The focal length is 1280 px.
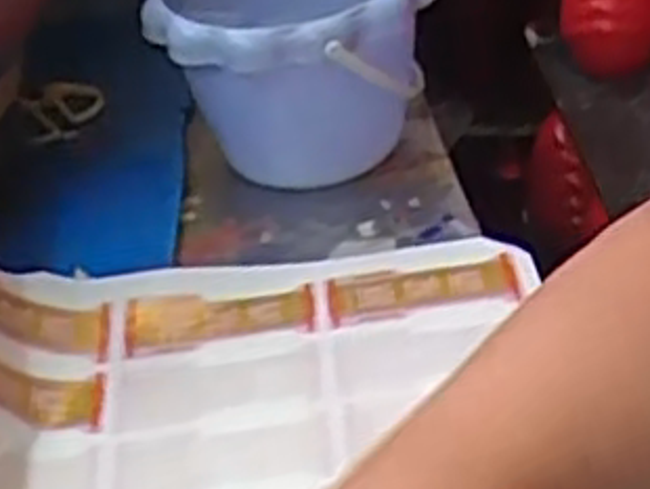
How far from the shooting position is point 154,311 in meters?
0.632

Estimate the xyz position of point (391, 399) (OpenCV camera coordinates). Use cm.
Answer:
(2.9, 6.7, 55.9)

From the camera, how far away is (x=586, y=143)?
1.068 meters

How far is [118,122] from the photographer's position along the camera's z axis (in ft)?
2.682

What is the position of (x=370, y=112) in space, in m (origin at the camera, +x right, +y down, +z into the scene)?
(0.024, -0.071, 0.687)

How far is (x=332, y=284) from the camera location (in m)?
0.636

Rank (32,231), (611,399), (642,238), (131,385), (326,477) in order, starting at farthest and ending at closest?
(32,231) > (131,385) > (326,477) > (642,238) > (611,399)

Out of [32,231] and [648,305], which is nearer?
[648,305]

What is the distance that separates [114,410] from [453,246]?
18.9 cm

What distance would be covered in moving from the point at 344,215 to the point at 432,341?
0.374 ft

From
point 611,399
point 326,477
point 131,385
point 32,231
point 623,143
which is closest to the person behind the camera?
point 611,399

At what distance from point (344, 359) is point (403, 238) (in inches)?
3.83

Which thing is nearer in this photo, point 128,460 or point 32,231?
point 128,460

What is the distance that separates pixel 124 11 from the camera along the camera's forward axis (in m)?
1.013

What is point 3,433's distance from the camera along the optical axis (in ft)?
1.825

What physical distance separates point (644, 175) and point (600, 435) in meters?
0.742

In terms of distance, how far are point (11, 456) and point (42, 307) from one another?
0.305ft

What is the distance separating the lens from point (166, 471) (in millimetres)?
548

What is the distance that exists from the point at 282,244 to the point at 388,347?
106mm

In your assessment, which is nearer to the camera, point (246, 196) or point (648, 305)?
point (648, 305)

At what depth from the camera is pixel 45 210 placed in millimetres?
781

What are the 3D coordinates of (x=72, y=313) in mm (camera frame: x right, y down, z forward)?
(-123, 34, 626)

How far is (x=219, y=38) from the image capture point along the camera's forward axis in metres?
0.631
